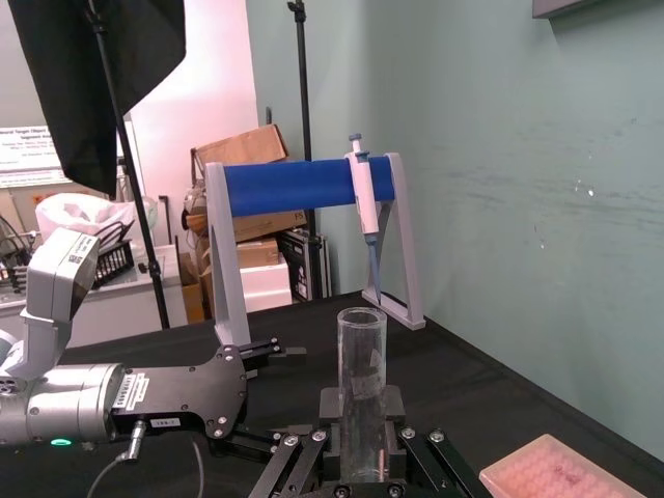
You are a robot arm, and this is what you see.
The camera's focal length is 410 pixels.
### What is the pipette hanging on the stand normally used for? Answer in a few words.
Measuring and transferring liquids

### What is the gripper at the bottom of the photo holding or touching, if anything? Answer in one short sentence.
The gripper is holding a clear, empty-looking cylindrical container.

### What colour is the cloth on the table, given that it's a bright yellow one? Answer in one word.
Black

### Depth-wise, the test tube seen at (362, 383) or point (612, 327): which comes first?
The test tube seen at (362, 383).

